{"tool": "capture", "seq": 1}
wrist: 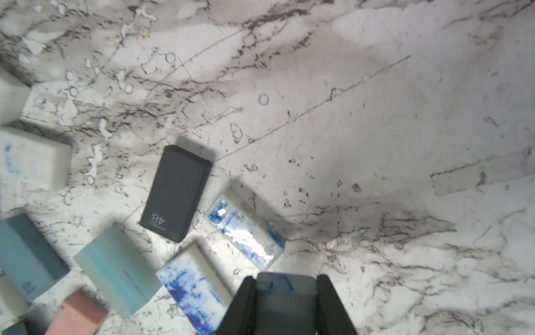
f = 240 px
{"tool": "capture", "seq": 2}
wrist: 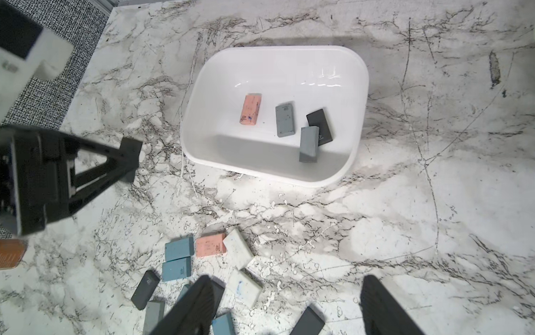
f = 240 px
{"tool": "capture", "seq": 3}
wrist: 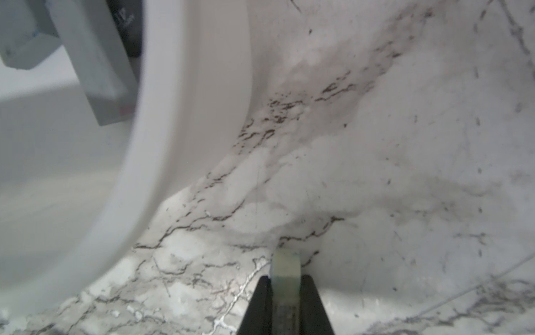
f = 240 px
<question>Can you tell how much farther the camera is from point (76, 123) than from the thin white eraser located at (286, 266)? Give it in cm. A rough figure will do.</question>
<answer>3 centimeters</answer>
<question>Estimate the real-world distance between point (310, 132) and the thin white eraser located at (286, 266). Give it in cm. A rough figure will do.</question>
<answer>5 centimeters</answer>
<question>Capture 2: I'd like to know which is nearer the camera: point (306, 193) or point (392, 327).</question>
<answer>point (392, 327)</answer>
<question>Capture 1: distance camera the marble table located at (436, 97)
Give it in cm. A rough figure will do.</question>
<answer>11 centimeters</answer>
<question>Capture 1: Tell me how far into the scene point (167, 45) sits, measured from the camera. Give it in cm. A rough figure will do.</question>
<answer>13 centimeters</answer>
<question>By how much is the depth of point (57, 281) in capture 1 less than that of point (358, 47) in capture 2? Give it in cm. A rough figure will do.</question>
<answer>17 centimeters</answer>
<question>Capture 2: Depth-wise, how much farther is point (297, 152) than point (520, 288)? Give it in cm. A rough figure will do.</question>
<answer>13 centimeters</answer>
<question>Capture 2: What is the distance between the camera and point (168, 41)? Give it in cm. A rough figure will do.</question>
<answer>53 centimeters</answer>
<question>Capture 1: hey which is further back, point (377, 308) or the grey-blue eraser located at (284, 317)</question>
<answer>point (377, 308)</answer>
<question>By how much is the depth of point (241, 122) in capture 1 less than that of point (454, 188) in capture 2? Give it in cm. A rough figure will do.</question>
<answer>12 centimeters</answer>
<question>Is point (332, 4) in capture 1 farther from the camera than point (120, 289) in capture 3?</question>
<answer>no</answer>
